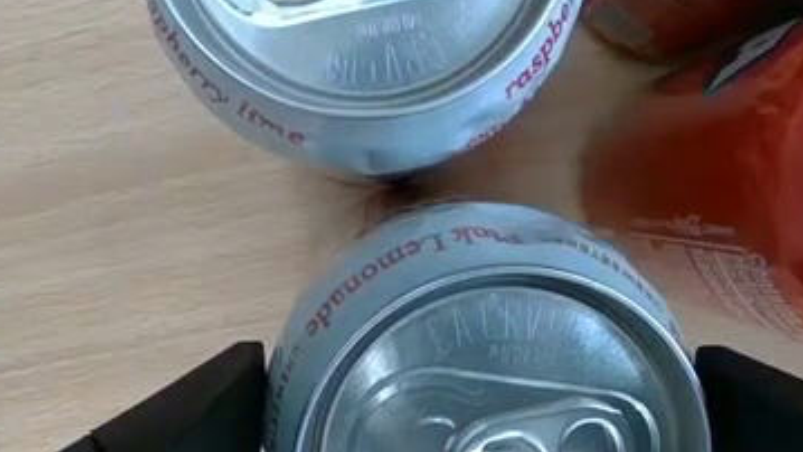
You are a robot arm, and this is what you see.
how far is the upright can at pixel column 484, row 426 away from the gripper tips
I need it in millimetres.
18 mm.
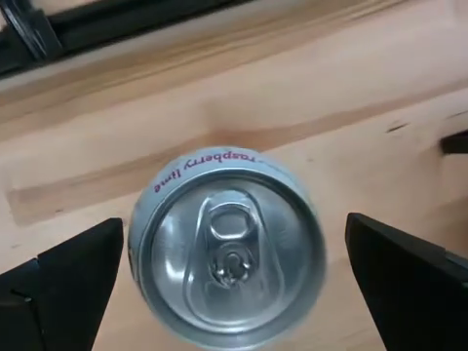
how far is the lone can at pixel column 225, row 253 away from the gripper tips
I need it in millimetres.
9 mm.
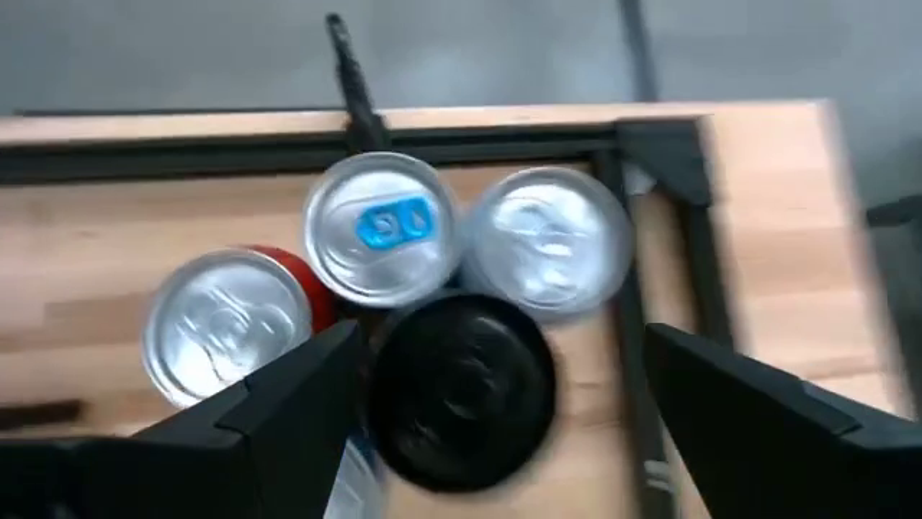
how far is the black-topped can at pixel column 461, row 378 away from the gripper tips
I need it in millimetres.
27 mm.
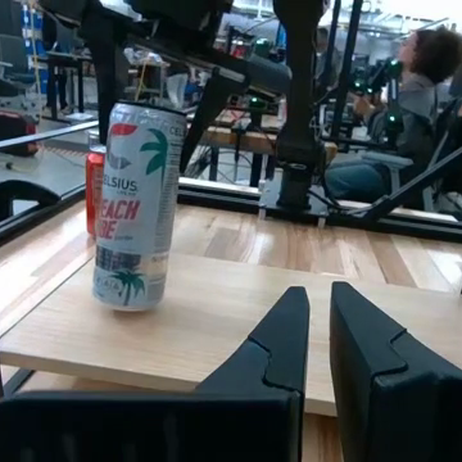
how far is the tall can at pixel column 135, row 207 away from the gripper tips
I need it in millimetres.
221 mm.
